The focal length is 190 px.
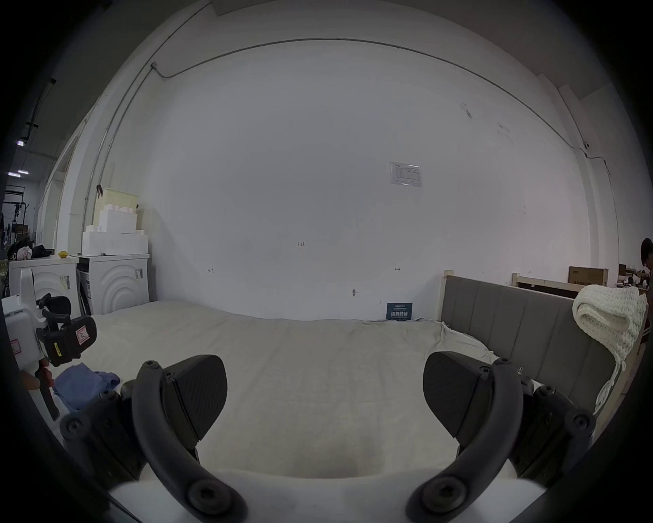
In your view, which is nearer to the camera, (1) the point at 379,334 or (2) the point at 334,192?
(1) the point at 379,334

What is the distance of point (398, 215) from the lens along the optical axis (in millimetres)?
1171

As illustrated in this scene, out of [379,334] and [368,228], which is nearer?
[379,334]

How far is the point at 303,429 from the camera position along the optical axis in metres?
0.34

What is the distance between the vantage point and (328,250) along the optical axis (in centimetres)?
118.6

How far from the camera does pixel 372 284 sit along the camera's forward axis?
119.0 cm

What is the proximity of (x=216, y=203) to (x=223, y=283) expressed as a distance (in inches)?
22.51

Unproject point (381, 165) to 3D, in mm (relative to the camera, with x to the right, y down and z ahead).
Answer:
(361, -643, 1159)

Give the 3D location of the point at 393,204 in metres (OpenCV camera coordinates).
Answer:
(0.431, -0.371, 1.169)

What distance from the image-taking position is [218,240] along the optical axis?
119.6cm

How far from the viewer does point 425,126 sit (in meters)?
1.14

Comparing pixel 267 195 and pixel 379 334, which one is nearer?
pixel 379 334

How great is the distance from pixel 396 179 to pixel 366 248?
515 mm

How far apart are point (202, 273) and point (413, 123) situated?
1934 mm

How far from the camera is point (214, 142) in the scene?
3.833 ft

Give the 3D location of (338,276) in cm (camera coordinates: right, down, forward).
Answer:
(7.4, 9.1, 119.1)

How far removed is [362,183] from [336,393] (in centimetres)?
114.0

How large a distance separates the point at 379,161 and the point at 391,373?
3.979 ft

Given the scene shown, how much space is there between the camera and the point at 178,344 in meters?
0.60

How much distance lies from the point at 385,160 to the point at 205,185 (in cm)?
130.3

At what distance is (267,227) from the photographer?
3.895 feet
